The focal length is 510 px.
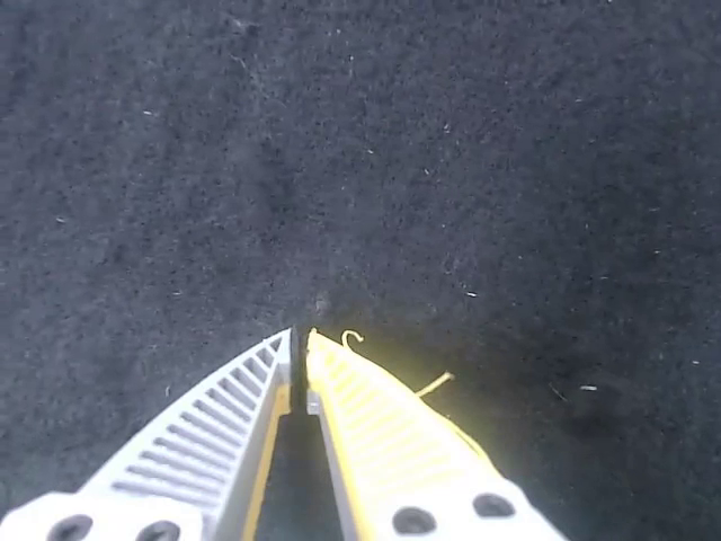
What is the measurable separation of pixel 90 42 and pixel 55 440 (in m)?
0.10

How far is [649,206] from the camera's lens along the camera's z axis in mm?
140

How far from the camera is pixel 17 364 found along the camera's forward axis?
0.13 m

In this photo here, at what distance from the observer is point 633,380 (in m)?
0.14

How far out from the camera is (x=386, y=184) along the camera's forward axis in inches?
5.32

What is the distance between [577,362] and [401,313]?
49mm

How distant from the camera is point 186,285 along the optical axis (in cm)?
13.1

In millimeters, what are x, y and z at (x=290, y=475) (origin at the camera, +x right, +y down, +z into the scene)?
(-15, 53, 129)

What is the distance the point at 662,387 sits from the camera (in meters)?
0.14

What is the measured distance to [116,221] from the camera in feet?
0.43

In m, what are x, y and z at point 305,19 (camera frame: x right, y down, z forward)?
(-0.011, -0.064, 0.136)

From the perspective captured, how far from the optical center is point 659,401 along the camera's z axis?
138mm

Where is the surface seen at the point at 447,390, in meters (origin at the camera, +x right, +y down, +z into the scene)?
(0.026, 0.033, 0.133)

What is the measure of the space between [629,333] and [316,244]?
0.286ft

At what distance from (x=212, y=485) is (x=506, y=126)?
112 millimetres

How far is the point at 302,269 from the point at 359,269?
0.049ft

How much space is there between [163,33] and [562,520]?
6.44 inches

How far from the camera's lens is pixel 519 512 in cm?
7.0
